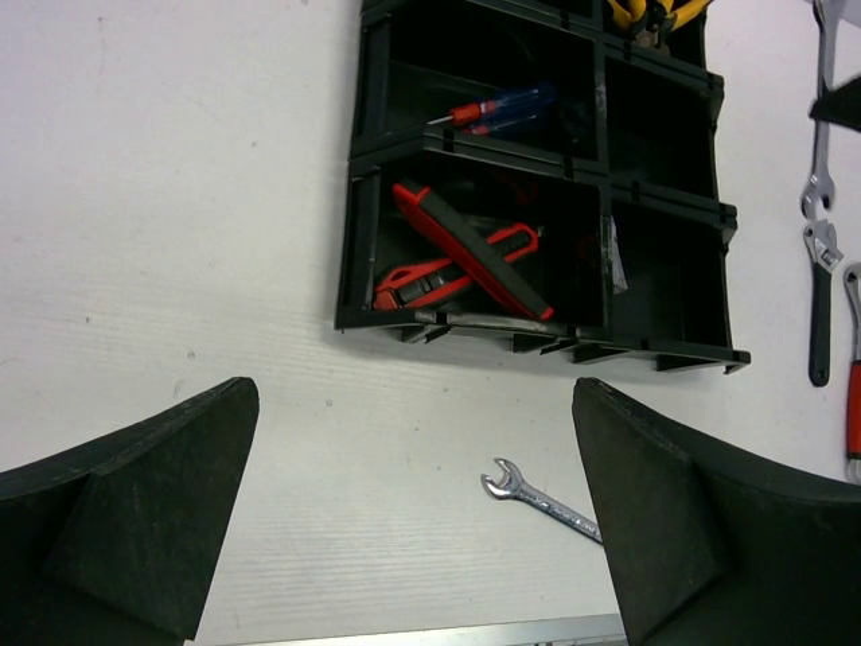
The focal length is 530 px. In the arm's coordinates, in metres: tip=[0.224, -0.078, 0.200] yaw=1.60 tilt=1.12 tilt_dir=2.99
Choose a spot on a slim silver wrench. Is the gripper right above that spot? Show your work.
Slim silver wrench: pixel (513, 487)
Spot straight below the gripper: (313, 416)
Offset right in the picture ≈ 0.147 m
Offset up in the picture ≈ -0.051 m
Picture right, in the arm's axes = (cos(yaw), sin(yaw)) = (cos(1.60), sin(1.60)) = (-0.029, 1.000)
Picture up, in the arm's axes = (-sin(yaw), cos(yaw)) = (-1.000, -0.029)
Move = offset right * picture right + offset up * picture up = 0.147 * (-0.029, 1.000) + (-0.051) * (-1.000, -0.029) = (0.047, 0.148) m
Target = tip + move = (0.224, -0.078) + (0.047, 0.148) = (0.271, 0.070) m
Distance to move = sqrt(0.047^2 + 0.148^2) = 0.155 m
Lined up (within 0.02 m)? 0.155 >= 0.02, so no
